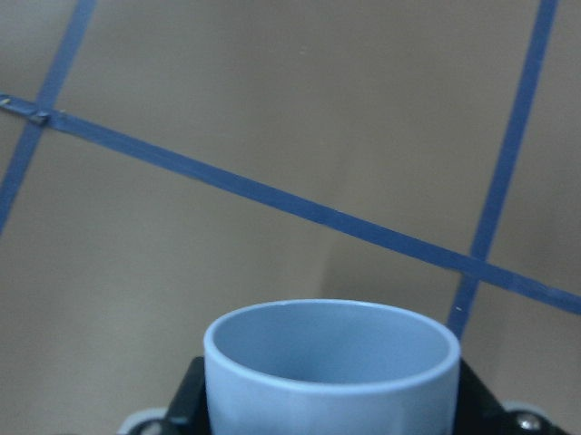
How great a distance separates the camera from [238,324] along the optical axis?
155 millimetres

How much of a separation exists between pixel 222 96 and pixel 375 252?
119 mm

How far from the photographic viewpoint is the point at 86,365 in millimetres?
219

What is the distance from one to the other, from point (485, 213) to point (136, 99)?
20.0cm

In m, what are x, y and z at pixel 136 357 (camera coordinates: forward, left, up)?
(0.219, 0.081, -0.072)

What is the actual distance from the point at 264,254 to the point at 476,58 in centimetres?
16.0

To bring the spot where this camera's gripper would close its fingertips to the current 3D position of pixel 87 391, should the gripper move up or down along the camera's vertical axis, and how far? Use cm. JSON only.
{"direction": "down", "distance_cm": 3.2}

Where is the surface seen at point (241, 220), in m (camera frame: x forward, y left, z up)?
(0.226, 0.027, -0.001)

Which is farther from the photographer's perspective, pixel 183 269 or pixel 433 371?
pixel 183 269

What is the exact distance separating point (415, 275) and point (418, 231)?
0.02 meters

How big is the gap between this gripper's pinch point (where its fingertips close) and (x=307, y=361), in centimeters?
1.0

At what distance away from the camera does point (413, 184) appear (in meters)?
0.23

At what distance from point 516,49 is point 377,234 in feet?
0.43

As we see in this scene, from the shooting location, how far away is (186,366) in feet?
0.72

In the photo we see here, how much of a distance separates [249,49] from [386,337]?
0.17 m

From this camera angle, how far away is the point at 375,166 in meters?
0.23

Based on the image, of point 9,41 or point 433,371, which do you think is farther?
point 9,41

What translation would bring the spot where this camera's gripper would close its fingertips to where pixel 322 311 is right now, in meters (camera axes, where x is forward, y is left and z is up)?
(0.002, 0.000, 0.022)

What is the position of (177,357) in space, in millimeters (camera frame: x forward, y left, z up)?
(220, 60, -72)

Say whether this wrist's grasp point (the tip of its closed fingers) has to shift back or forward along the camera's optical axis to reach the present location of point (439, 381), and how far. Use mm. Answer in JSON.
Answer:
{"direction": "back", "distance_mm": 37}

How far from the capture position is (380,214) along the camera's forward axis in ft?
0.75

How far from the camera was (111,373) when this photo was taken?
0.22 m

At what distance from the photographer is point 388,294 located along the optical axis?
0.22m

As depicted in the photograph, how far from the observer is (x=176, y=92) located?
0.757ft
